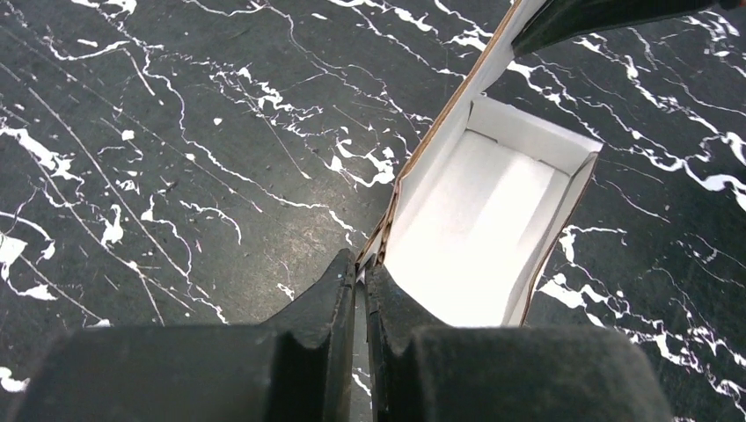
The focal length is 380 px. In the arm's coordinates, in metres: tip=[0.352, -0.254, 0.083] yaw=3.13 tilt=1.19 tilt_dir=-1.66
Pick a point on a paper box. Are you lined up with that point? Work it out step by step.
Paper box: at (479, 224)
Where the gripper would land if it went straight down: (338, 281)
Gap right in the image ≈ 0.084 m
Gap up in the image ≈ 0.035 m
Image right, in the arm's axes = (cos(yaw), sin(yaw)) = (cos(3.13), sin(3.13)) = (-1.000, 0.012)
Image up, in the arm's axes = (-sin(yaw), cos(yaw)) = (-0.012, -1.000)
Move = gap right × image right + gap up × image up = 0.084 × (-1.000, 0.012) + 0.035 × (-0.012, -1.000) = (-0.084, -0.034) m
New position = tip + move = (0.352, -0.254) + (-0.084, -0.034) = (0.268, -0.288) m
Length of the move = √((-0.084)² + (-0.034)²) = 0.091 m
Lined up (within 0.02 m)? 0.091 ≥ 0.02, so no
